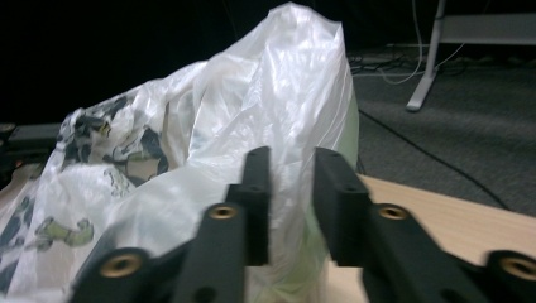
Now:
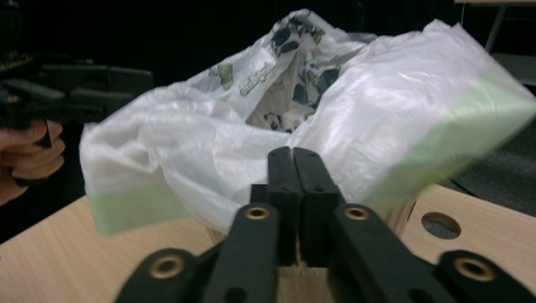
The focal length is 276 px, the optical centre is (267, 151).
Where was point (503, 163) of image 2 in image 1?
[467, 125]
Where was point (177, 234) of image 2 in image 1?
hidden
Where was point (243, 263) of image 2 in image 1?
on the gripper
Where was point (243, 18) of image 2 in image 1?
[190, 14]
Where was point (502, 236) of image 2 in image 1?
[449, 231]
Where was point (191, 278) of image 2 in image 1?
on the gripper
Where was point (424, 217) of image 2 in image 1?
hidden
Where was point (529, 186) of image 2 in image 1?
[491, 144]
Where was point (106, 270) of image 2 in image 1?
out of view
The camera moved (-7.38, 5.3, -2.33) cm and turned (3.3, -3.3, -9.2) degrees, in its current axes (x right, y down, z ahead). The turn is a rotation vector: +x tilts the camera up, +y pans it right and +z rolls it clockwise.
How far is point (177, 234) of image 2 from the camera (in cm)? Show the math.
Match in image 1: hidden, so can't triangulate
Depth by eye ≈ 43.1 cm
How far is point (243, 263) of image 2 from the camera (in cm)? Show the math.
Match in image 1: it moves with the camera, so can't triangulate
Depth by eye ≈ 5.2 cm
